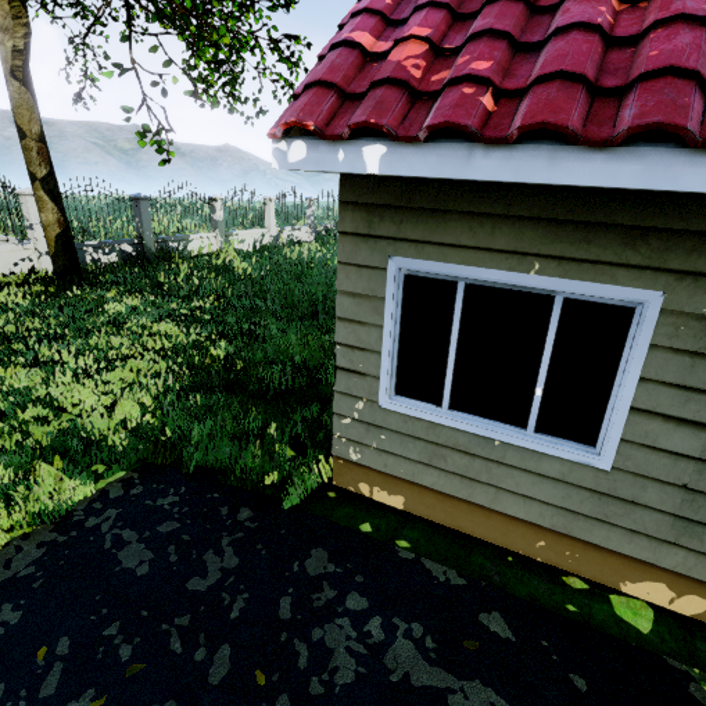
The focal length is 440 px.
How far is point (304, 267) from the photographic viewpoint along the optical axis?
14.1 meters

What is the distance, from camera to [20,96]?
1001 centimetres

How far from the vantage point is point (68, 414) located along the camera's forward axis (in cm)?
654

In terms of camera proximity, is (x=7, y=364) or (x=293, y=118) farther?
(x=7, y=364)

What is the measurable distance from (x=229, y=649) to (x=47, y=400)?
14.7ft

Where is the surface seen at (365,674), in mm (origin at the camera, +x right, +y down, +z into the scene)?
(88, 2133, 2856)

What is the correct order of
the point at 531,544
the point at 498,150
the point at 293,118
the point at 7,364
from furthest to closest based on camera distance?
1. the point at 7,364
2. the point at 531,544
3. the point at 293,118
4. the point at 498,150

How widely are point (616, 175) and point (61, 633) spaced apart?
4.60 m

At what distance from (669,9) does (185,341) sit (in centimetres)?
781

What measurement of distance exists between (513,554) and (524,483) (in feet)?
3.04

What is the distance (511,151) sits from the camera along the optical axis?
2616mm

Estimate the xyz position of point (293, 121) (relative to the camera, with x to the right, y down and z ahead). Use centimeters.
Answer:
(-40, -159, 315)

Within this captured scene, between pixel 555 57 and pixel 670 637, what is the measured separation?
4.32 metres

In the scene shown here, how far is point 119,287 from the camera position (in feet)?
38.1

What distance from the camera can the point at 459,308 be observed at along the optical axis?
3563mm

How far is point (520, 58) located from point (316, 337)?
630 cm

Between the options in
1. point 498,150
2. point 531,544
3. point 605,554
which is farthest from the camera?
point 531,544

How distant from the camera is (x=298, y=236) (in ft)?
73.3

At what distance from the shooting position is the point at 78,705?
2710mm

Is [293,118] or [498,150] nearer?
[498,150]

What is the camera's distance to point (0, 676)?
9.44 ft

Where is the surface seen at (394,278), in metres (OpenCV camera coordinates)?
(0.36, -0.62, 3.74)

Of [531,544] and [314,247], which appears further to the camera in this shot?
[314,247]
